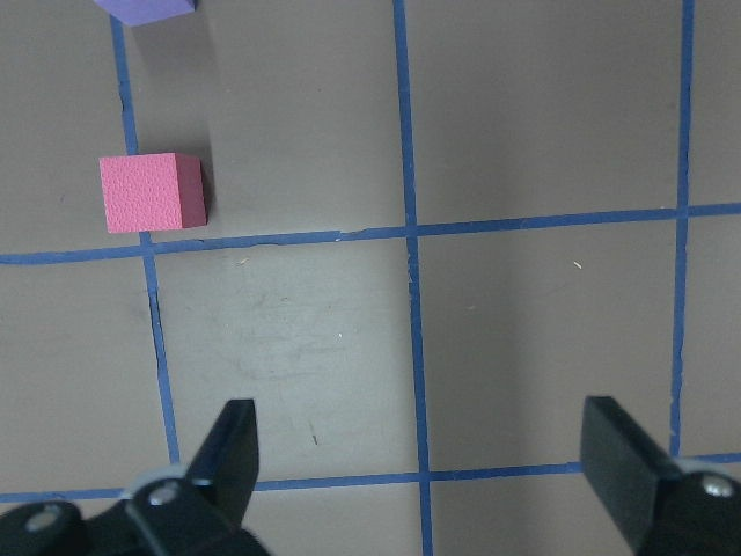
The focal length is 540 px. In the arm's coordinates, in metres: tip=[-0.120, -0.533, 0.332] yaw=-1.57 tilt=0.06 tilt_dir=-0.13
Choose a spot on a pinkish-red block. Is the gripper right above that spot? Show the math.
Pinkish-red block: pixel (153, 191)
Spot straight below the gripper: (398, 265)
Gap right in the image ≈ -0.190 m
Gap up in the image ≈ 0.069 m
Image right, in the arm's axes = (cos(yaw), sin(yaw)) = (cos(-1.57), sin(-1.57)) = (0.001, -1.000)
Image up, in the arm's axes = (-sin(yaw), cos(yaw)) = (1.000, 0.001)
Move = gap right × image right + gap up × image up = -0.190 × (0.001, -1.000) + 0.069 × (1.000, 0.001) = (0.069, 0.190) m
New position = tip + move = (-0.120, -0.533) + (0.069, 0.190) = (-0.051, -0.343) m
Length of the move = √(0.069² + 0.190²) = 0.202 m
Lined up (within 0.02 m)? 0.202 ≥ 0.02, so no
